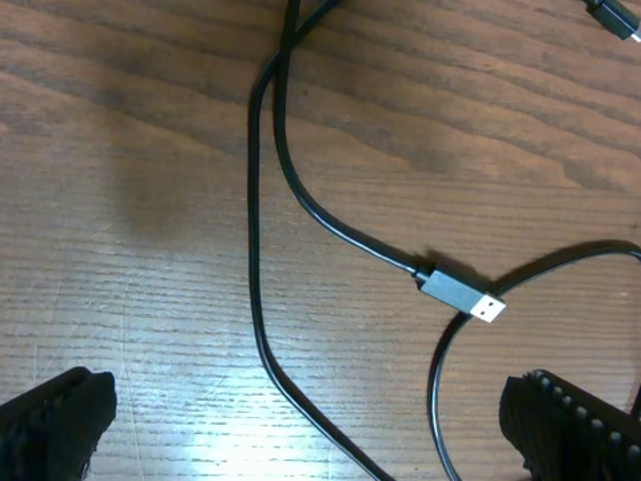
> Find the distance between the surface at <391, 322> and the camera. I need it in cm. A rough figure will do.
20 centimeters
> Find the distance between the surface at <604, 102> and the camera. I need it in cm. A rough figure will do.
21 centimeters
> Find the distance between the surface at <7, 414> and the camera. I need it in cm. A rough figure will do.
7 centimeters
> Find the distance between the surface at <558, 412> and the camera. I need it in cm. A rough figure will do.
8 centimeters
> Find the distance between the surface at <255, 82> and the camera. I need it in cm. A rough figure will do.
17 centimeters
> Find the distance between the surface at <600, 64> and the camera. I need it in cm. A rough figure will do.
21 centimeters
